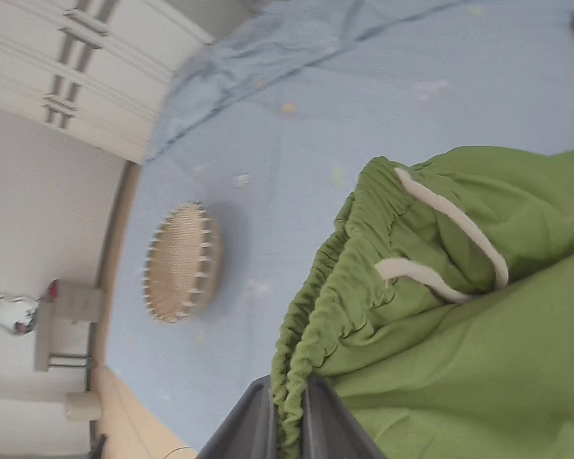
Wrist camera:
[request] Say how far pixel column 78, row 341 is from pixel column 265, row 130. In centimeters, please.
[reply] 334
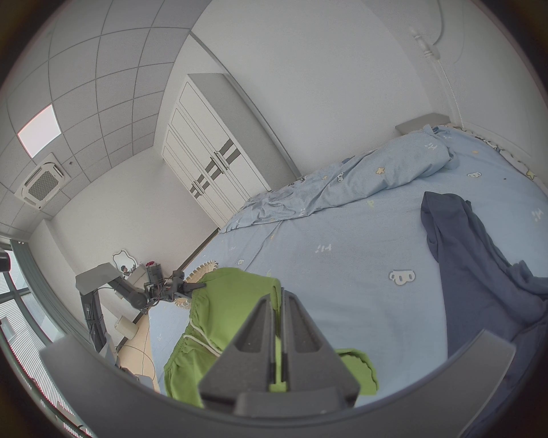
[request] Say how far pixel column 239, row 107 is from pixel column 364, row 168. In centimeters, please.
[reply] 148
